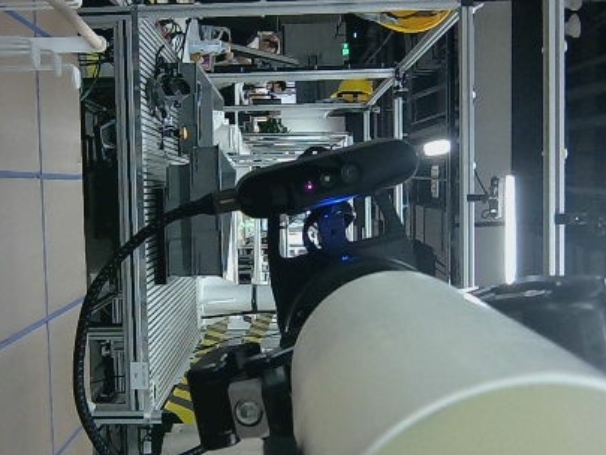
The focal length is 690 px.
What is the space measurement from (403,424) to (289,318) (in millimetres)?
171

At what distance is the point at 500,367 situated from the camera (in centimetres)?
13.1

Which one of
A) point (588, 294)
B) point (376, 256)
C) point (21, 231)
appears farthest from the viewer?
point (21, 231)

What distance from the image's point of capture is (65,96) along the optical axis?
4.109 ft

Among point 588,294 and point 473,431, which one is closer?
point 473,431

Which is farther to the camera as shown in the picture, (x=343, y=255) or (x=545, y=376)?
(x=343, y=255)

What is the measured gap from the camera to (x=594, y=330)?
0.206m

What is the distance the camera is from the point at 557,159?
1.345 meters

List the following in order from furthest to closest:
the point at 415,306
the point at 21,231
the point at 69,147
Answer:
the point at 69,147 → the point at 21,231 → the point at 415,306

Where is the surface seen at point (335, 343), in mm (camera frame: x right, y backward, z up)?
(8, -168, -28)

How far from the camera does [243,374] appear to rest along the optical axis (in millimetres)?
234

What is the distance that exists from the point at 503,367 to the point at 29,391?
104.8cm

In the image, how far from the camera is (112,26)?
179.0cm

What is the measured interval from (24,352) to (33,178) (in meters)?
0.275

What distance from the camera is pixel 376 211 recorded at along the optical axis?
1.151ft

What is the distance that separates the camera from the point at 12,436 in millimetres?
974

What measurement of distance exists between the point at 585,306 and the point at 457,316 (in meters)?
0.079

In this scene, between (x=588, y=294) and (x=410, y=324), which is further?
(x=588, y=294)

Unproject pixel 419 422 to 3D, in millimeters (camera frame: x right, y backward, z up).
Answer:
(20, -124, -34)

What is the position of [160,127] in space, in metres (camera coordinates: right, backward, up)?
(-0.415, -2.002, 0.291)

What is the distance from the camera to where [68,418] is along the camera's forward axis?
122.8 centimetres

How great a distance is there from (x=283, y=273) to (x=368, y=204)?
0.174 ft

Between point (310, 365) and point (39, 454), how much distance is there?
3.476 feet
